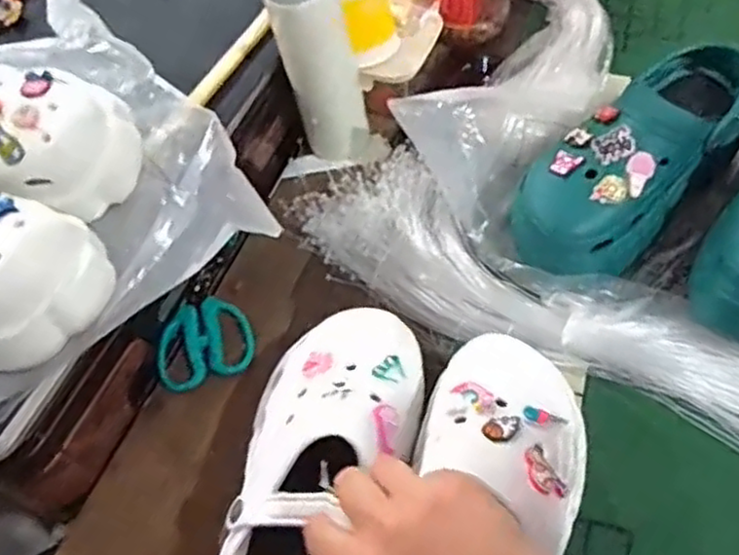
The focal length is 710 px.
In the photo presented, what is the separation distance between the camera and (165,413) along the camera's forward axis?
1.964 feet

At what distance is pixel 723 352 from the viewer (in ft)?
1.806

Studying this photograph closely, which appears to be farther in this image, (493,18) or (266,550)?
(493,18)

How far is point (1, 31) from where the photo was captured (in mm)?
704

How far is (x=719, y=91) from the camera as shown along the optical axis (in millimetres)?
644

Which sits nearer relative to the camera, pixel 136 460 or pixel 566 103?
pixel 136 460

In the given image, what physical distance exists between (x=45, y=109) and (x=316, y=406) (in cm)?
28.7

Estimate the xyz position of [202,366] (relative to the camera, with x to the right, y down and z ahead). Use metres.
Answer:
(-0.142, 0.076, 0.610)

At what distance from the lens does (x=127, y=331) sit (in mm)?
542

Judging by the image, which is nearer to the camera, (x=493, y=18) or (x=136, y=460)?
(x=136, y=460)

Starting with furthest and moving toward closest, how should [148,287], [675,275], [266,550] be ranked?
[675,275] → [148,287] → [266,550]

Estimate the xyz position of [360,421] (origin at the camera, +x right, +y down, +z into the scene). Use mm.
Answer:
(-5, 92, 457)

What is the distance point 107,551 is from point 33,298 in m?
0.201

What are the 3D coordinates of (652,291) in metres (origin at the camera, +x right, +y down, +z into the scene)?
(0.232, 0.012, 0.580)

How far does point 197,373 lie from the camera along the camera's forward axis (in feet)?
1.994

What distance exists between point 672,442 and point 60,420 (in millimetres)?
449

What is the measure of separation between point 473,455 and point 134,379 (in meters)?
0.294

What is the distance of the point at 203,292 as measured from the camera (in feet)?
2.165

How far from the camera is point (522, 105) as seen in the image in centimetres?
68.0

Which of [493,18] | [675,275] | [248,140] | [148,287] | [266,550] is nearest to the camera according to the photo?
[266,550]

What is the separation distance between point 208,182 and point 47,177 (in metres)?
0.113

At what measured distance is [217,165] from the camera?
0.565 metres

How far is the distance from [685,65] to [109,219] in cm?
52.0
